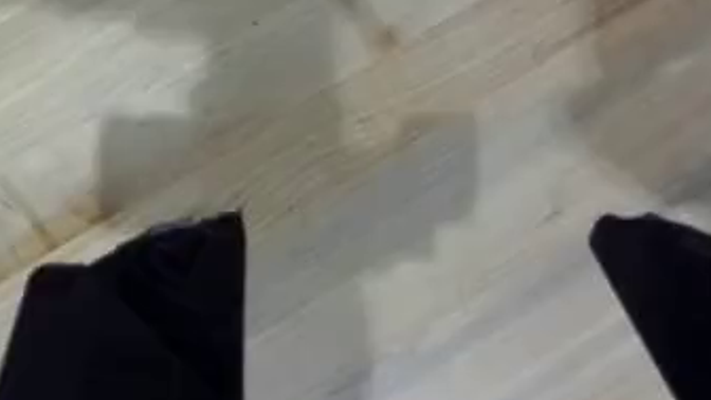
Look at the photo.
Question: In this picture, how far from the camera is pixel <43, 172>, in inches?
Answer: 14.1 in.

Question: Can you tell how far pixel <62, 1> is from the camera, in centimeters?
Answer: 34.9 cm.

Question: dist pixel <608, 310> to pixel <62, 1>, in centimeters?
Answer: 33.1 cm.

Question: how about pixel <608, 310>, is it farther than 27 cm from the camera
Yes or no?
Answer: Yes.

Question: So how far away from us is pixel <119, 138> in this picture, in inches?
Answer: 14.4 in.

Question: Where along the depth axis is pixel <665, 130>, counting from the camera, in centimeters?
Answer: 44.1 cm.

